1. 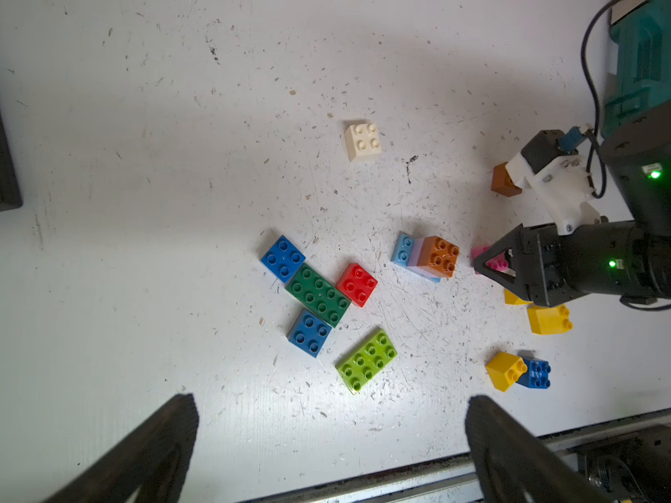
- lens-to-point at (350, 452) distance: 29.1cm.
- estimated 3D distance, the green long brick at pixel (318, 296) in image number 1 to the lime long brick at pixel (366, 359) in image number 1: 8.0cm.
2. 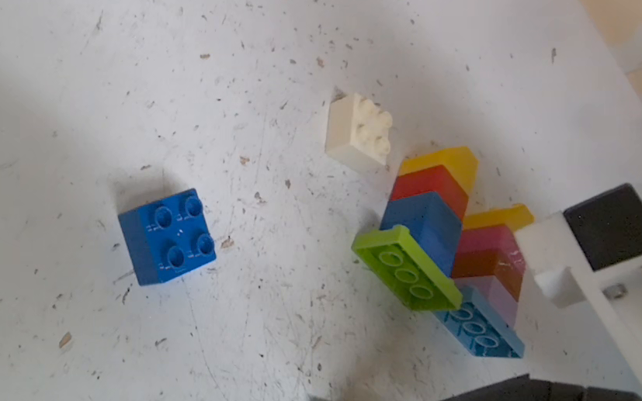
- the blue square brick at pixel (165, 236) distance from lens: 20.7cm.
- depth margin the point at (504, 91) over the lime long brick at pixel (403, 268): 18.0cm.
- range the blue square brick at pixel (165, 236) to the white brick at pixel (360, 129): 14.4cm.
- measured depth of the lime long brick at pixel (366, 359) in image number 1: 29.3cm.
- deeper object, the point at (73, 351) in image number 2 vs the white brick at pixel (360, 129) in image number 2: The white brick at pixel (360, 129) in image number 2.
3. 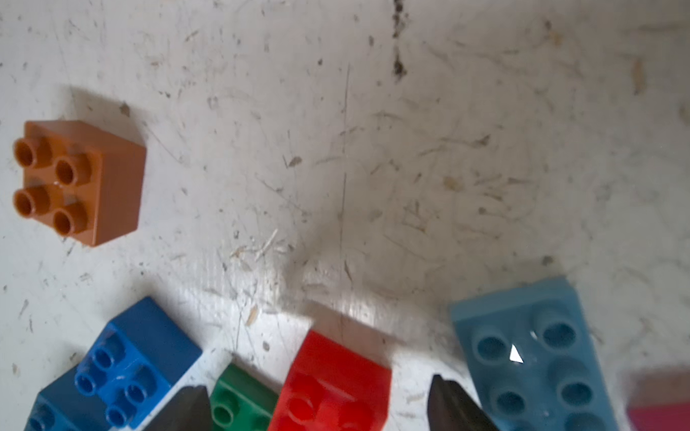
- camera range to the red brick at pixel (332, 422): 10.6cm.
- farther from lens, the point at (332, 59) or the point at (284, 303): The point at (284, 303).
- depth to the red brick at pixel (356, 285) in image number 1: 28.5cm.
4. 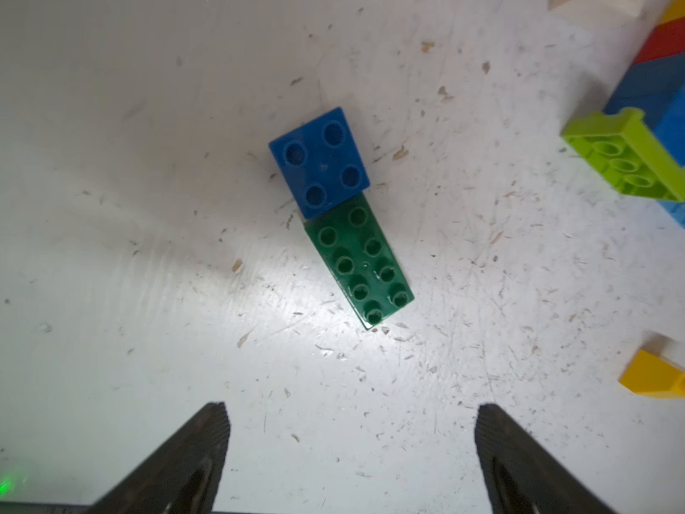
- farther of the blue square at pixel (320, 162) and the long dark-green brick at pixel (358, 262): The long dark-green brick.
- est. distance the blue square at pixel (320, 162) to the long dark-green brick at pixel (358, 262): 4.9cm.
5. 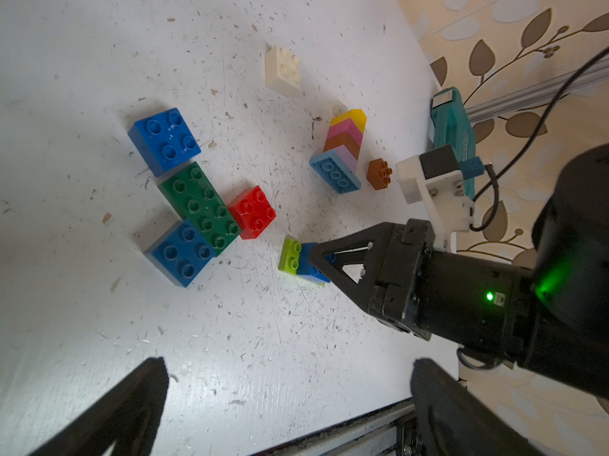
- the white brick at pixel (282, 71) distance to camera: 24.8cm.
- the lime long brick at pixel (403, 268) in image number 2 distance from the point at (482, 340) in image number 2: 9.4cm.
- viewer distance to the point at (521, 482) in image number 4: 6.9cm.
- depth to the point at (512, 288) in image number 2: 38.4cm.
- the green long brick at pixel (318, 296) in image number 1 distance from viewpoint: 28.2cm.
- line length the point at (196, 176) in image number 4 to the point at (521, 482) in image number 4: 14.7cm.
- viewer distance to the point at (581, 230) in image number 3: 10.3cm.
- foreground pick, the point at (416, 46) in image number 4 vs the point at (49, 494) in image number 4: The point at (416, 46) in image number 4.
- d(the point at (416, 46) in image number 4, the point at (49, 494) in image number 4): 28.1cm.
